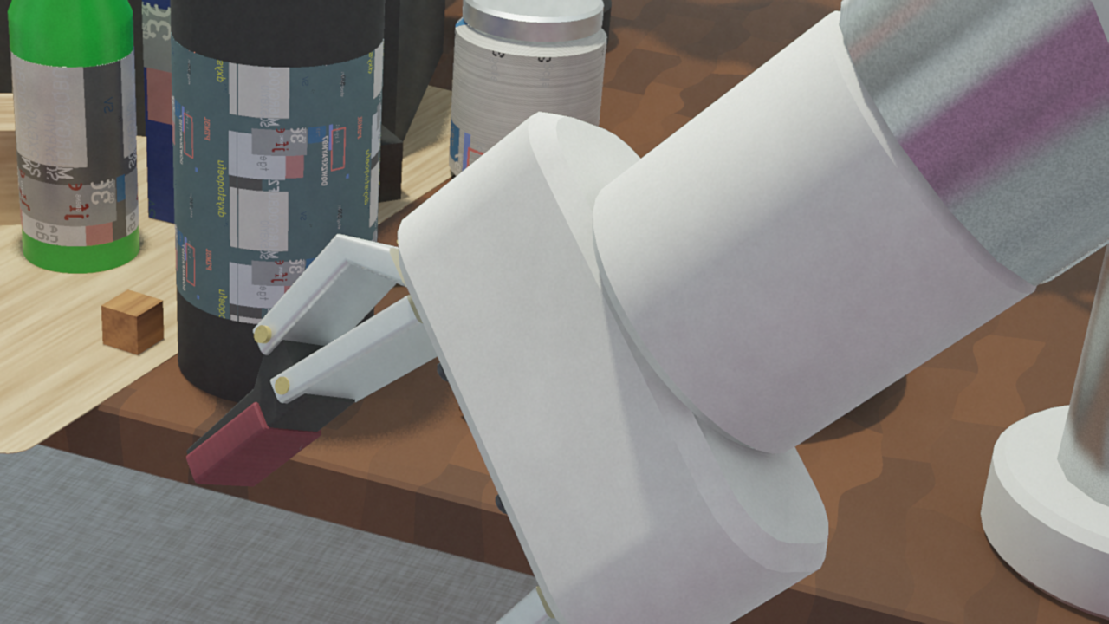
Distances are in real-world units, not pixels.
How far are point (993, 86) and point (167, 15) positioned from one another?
0.638 metres

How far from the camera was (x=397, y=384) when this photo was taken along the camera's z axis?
0.818 meters

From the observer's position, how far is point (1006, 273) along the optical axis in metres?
0.352

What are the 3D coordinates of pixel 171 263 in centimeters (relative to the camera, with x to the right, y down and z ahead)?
(-19.1, -2.4, 90.9)

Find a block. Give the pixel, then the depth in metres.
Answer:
[132,321], 0.816 metres

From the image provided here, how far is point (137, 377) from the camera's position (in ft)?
2.641

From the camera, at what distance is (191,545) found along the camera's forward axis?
1.793 metres

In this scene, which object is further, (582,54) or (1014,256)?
(582,54)

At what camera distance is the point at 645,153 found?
108.9 centimetres

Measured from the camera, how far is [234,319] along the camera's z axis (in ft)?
2.539

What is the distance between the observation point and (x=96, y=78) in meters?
0.850

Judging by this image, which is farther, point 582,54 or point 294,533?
point 294,533

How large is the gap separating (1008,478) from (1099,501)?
0.036 metres

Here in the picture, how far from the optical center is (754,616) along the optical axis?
71.4 cm

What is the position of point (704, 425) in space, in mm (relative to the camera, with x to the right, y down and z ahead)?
(31, 23, 373)

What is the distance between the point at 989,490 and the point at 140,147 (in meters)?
0.537

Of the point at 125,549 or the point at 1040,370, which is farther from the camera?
the point at 125,549

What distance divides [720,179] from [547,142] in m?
0.054
